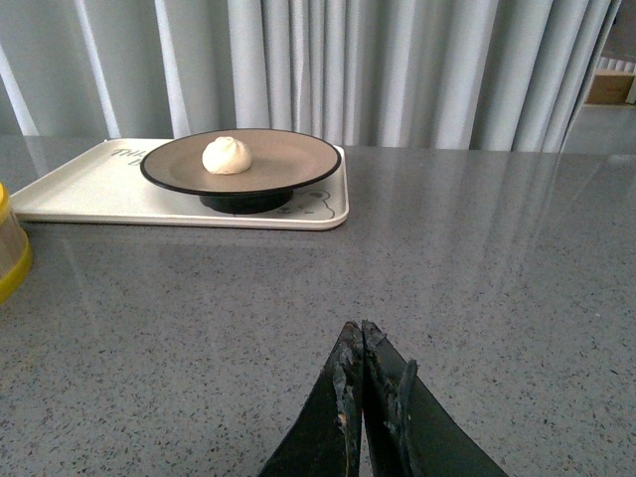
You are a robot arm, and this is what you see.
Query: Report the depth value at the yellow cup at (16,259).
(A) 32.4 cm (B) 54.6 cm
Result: (A)
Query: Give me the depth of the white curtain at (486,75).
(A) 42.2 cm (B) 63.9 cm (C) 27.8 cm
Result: (B)
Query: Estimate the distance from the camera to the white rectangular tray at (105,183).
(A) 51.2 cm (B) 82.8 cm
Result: (A)
